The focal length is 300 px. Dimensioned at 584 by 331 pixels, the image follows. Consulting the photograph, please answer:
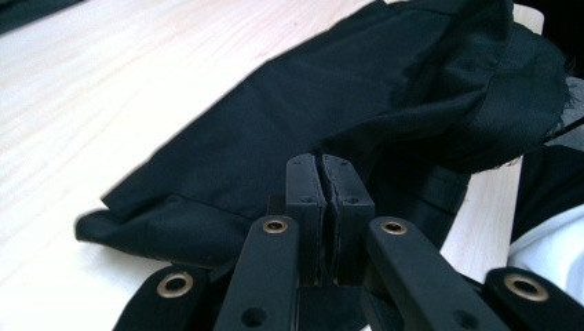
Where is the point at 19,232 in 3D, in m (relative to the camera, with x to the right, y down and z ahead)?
(-0.199, 0.049, 0.217)

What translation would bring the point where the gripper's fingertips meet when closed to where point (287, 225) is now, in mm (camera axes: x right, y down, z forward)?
(-11, 7, -39)

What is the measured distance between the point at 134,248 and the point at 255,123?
0.475 feet

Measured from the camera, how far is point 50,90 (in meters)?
0.317

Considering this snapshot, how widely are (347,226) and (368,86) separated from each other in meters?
0.275

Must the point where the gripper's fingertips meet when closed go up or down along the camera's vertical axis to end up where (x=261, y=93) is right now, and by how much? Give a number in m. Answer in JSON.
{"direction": "up", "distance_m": 0.083}

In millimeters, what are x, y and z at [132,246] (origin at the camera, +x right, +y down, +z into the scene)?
(-98, 50, 184)

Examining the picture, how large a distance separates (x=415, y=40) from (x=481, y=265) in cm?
28.8

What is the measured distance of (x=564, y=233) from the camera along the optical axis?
283 mm

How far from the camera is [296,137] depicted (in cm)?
26.4

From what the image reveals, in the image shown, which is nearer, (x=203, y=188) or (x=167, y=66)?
(x=203, y=188)

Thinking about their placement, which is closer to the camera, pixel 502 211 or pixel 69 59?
pixel 502 211

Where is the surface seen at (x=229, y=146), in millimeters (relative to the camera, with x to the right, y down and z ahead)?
(-53, -16, 255)

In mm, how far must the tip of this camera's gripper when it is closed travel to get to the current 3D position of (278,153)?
140

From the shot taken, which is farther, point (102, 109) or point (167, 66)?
point (167, 66)

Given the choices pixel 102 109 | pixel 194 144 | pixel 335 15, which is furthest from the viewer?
pixel 335 15

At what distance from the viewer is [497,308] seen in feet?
0.176

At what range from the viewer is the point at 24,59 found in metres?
0.351

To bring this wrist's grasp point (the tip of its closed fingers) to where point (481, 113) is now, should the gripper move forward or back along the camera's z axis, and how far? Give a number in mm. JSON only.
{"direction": "forward", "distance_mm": 40}

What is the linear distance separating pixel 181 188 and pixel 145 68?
0.641ft

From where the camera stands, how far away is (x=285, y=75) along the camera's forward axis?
0.328 m

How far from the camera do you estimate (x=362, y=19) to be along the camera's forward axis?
1.347ft

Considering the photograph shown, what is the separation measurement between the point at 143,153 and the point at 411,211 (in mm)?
228

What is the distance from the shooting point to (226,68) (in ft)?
1.141

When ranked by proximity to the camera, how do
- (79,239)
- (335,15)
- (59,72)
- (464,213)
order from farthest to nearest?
1. (335,15)
2. (59,72)
3. (464,213)
4. (79,239)

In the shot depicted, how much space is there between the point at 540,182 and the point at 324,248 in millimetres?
386

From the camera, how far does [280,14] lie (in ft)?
1.415
